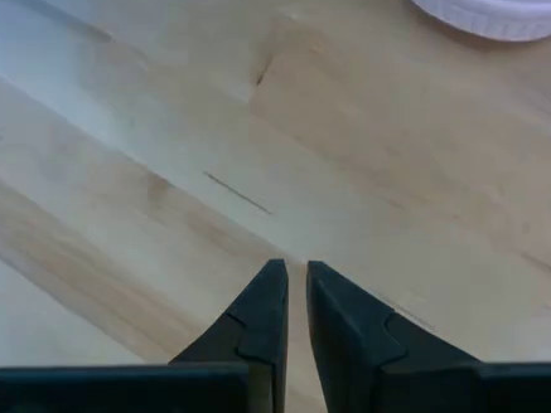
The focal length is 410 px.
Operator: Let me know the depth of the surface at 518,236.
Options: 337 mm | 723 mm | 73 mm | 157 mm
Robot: 157 mm
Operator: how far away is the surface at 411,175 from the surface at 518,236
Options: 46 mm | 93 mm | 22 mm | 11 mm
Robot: 46 mm
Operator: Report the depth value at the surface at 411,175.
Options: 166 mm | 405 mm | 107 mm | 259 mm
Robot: 166 mm
